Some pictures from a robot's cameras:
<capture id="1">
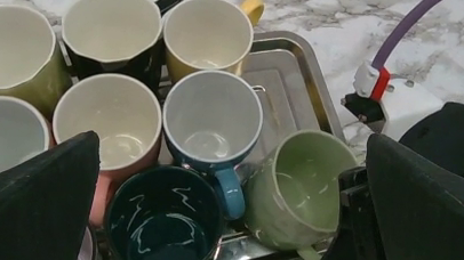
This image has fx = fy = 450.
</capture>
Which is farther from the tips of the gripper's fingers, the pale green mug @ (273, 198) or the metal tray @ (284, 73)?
metal tray

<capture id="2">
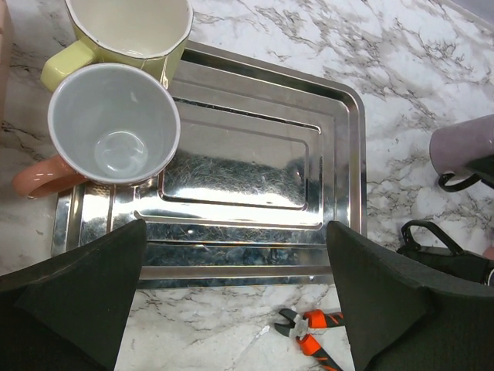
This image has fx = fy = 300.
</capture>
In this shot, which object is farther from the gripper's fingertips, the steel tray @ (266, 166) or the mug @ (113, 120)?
steel tray

